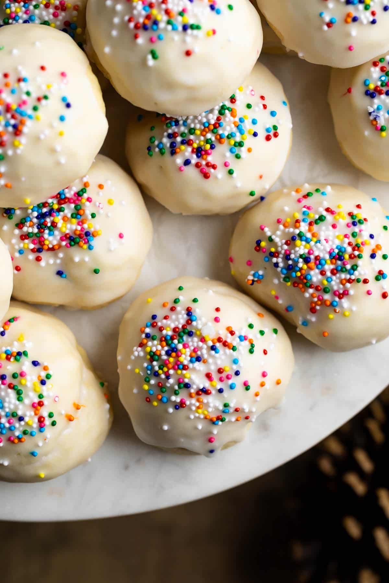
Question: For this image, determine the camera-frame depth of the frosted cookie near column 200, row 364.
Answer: 0.231 m

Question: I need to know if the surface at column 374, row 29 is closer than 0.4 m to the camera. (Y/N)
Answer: Y

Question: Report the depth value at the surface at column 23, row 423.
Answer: 0.229 m

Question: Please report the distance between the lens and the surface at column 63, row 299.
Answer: 0.243 m

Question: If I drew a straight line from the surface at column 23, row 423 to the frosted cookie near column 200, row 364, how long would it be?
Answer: 0.047 m

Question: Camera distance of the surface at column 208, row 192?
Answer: 0.237 m

